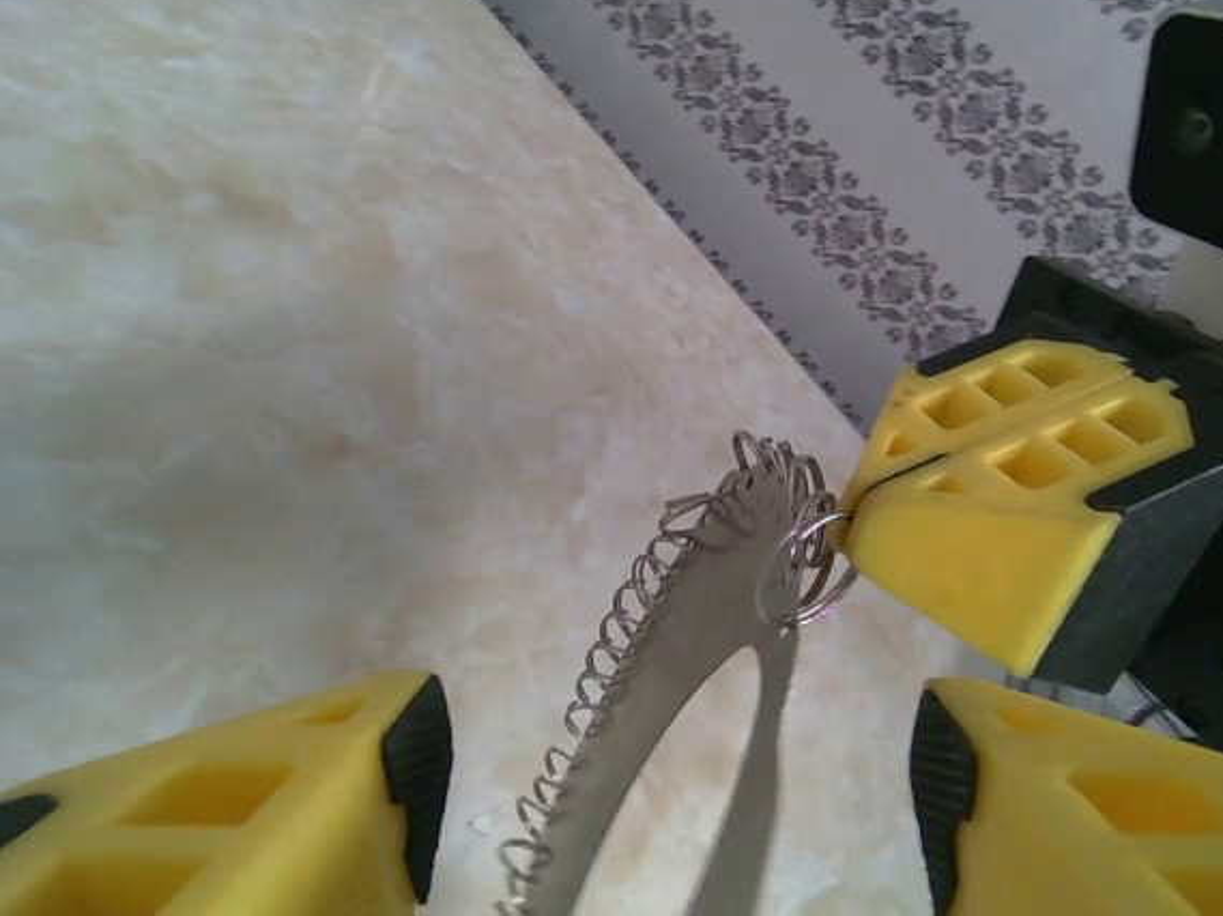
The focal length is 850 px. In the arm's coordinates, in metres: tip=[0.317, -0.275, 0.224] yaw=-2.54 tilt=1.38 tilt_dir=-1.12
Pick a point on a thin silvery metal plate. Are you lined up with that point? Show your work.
Thin silvery metal plate: at (703, 620)
Spot straight below the gripper: below the picture
Error right in the picture: about 0.029 m
Error up in the picture: about 0.042 m
Picture right, in the arm's axes = (cos(yaw), sin(yaw)) = (cos(-2.54), sin(-2.54)) = (-0.824, -0.566)
Picture up, in the arm's axes = (-sin(yaw), cos(yaw)) = (0.566, -0.824)
Move = error right * picture right + error up * picture up = 0.029 * (-0.824, -0.566) + 0.042 * (0.566, -0.824) = (0.000, -0.051) m
Target = tip + move = (0.317, -0.275) + (0.000, -0.051) = (0.317, -0.326) m
Length of the move = sqrt(0.000^2 + (-0.051)^2) = 0.051 m
Lined up (within 0.02 m)? 0.051 >= 0.02, so no
